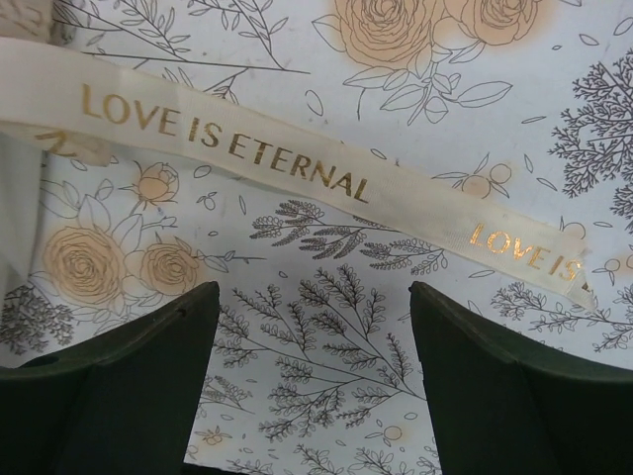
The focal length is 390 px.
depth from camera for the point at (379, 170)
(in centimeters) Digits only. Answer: 15.7
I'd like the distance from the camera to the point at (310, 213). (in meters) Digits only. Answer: 0.167
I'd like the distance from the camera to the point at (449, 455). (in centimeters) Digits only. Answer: 10.5
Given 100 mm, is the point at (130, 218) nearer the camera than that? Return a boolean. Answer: false
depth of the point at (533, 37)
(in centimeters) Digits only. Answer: 14.2
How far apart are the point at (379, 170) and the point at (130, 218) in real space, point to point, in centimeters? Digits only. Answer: 11.1
